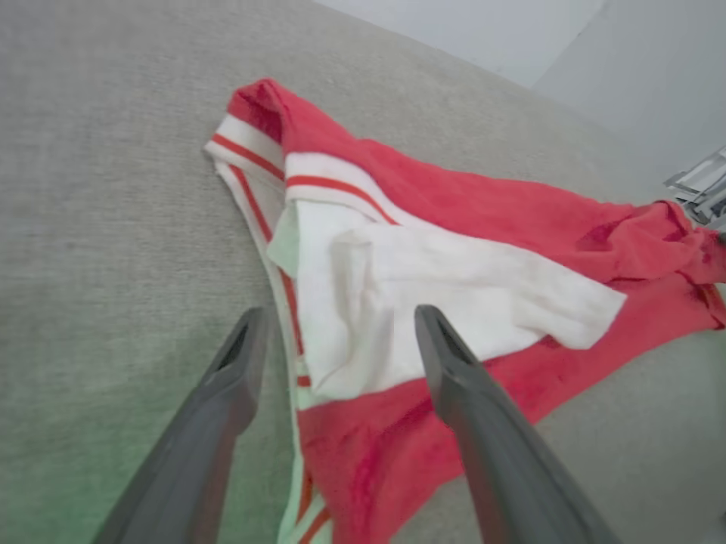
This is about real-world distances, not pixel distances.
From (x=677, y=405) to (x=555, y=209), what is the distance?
0.500 feet

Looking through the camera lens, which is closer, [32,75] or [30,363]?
[30,363]

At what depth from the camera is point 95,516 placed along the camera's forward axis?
96mm

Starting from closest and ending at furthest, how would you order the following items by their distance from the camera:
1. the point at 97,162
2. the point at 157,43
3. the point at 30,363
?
1. the point at 30,363
2. the point at 97,162
3. the point at 157,43

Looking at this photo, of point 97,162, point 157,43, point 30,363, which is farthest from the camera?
point 157,43

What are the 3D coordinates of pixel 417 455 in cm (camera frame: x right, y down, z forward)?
(1.9, 6.5, 13.4)

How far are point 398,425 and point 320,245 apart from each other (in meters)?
0.072

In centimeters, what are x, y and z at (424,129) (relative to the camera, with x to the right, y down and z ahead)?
(4.1, -9.7, 25.3)

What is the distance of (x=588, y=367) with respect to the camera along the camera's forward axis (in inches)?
8.58

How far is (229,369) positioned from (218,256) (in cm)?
7.5

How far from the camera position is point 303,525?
4.64 inches

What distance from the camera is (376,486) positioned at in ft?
0.409

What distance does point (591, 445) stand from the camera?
7.80 inches

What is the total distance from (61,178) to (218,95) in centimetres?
8.8

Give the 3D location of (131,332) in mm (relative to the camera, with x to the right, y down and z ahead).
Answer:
(-76, 20, 118)

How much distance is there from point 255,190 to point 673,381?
301mm

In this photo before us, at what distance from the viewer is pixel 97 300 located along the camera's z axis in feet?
0.387

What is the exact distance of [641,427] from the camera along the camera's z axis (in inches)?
8.84

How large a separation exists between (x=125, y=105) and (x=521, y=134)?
0.960 feet

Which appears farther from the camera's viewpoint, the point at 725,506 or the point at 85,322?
the point at 725,506

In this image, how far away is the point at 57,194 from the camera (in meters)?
0.127

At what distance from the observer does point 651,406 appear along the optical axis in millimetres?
237

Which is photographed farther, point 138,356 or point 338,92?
point 338,92
